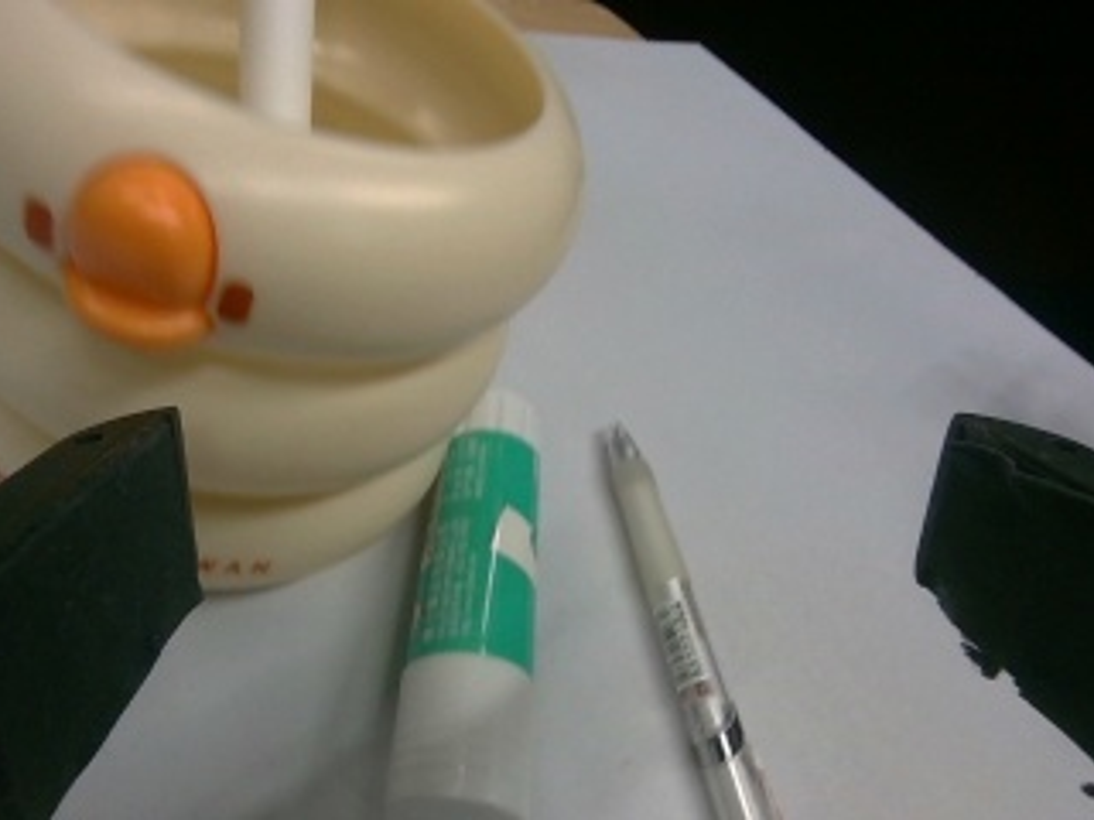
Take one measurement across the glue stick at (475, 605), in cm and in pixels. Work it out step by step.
True size ≈ 2.3 cm
Endpoints: (413, 603), (530, 608)
Size in the image = √((530 - 413)² + (608 - 603)²) = 117 px
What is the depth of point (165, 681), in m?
0.14
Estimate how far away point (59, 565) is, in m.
0.06
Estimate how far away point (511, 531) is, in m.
0.16
